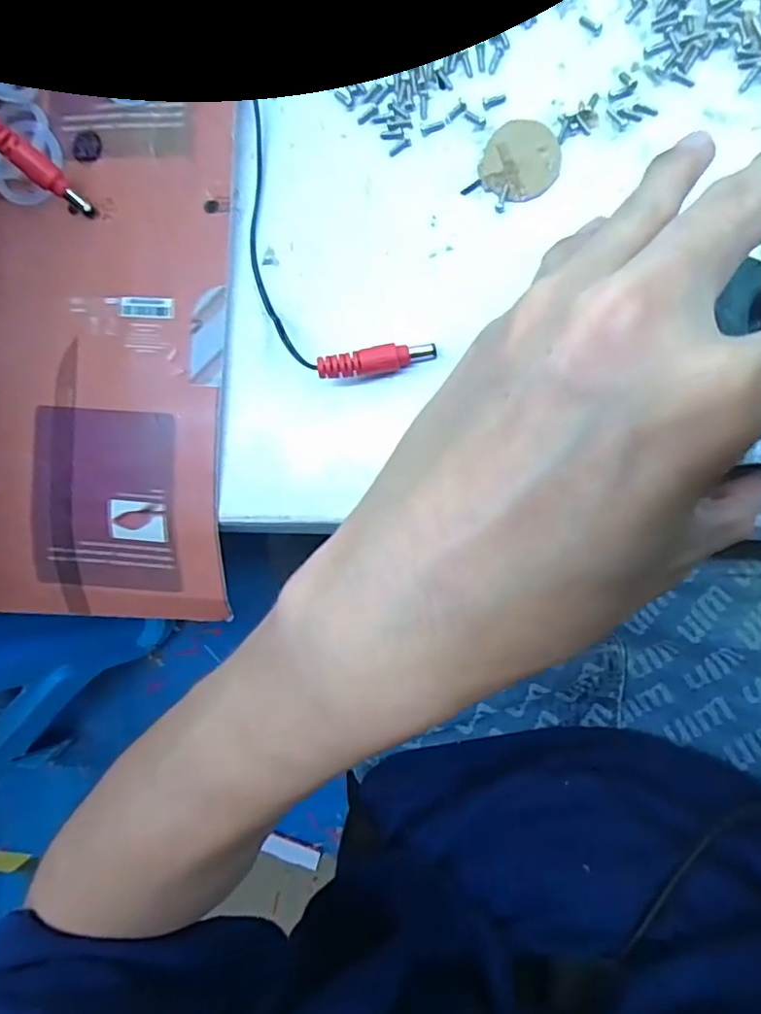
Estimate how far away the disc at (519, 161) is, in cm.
21.3
